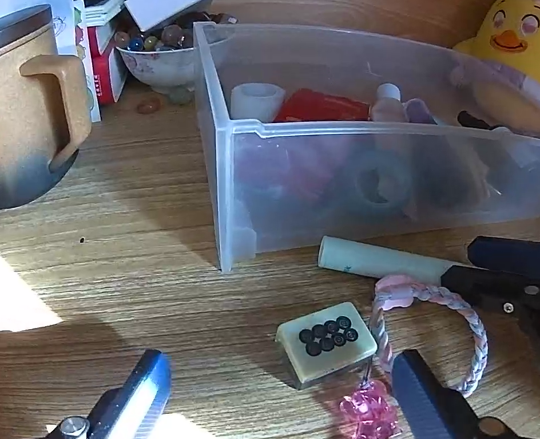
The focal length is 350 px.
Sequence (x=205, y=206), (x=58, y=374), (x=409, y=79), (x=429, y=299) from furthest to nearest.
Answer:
(x=409, y=79)
(x=205, y=206)
(x=429, y=299)
(x=58, y=374)

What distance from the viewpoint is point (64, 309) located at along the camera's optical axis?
143 millimetres

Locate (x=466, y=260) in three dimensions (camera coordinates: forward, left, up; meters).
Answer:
(0.184, -0.117, -0.022)

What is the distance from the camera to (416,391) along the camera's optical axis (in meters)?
0.083

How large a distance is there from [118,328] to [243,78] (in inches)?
8.01

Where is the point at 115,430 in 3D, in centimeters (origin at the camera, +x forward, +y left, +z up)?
(6.7, 3.8, -4.9)

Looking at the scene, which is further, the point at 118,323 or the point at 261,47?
the point at 261,47

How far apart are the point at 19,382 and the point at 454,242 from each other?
24.6 centimetres

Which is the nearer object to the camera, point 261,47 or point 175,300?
point 175,300

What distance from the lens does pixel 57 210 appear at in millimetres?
189

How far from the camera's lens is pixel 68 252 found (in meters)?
0.167

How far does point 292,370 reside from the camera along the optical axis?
0.437 feet

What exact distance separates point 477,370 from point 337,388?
65 mm

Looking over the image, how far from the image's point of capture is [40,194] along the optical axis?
194 mm

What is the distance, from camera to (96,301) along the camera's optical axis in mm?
148

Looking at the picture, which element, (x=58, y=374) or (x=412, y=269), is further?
(x=412, y=269)

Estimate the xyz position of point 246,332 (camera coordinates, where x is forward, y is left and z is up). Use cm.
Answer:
(14.4, 1.0, -4.8)

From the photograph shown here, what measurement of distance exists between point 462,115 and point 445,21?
18.9cm

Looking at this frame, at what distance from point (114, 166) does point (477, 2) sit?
0.460 meters

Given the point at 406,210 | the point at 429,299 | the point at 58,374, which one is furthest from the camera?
the point at 406,210

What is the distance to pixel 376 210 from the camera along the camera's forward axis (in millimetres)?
170

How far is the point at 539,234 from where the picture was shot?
210 millimetres
